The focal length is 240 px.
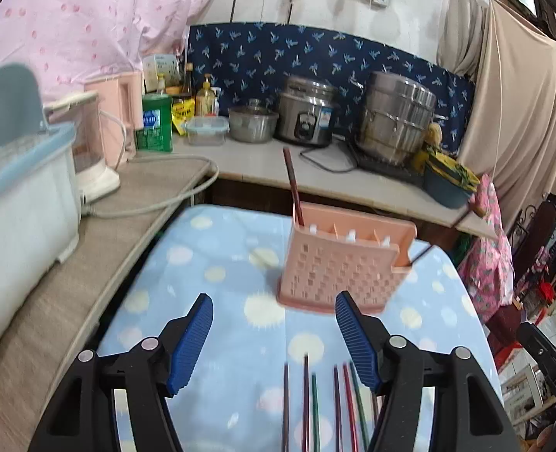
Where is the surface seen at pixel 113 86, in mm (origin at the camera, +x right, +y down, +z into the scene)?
(-386, -335, 392)

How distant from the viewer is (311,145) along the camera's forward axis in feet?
2.818

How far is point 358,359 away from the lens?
0.078 m

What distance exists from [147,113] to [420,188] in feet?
3.137

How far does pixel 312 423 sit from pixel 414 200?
70.1 centimetres

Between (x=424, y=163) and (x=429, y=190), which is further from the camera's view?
(x=424, y=163)

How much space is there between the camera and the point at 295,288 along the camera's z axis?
0.328 meters

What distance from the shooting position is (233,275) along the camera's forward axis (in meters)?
0.382

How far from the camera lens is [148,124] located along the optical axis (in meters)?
0.558

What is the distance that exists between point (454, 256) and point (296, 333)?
36.29 inches

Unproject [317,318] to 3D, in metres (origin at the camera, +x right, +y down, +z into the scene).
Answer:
(0.060, 0.139, 0.338)

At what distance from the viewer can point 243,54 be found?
892mm

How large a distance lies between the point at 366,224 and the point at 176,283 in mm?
304

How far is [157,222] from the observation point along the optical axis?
1.206ft

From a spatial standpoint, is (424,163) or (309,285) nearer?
(309,285)

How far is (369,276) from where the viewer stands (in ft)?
0.983

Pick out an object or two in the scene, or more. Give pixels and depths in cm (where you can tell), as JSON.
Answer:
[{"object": "blender", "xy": [90, 144], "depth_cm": 42.4}, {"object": "counter", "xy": [272, 167], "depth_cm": 67.2}, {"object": "blue dotted tablecloth", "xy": [233, 330], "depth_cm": 30.2}, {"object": "rice cooker", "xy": [307, 111], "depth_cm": 77.2}, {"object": "steel steamer pot", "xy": [394, 123], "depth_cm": 66.6}, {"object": "dark red chopstick", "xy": [293, 190]}]
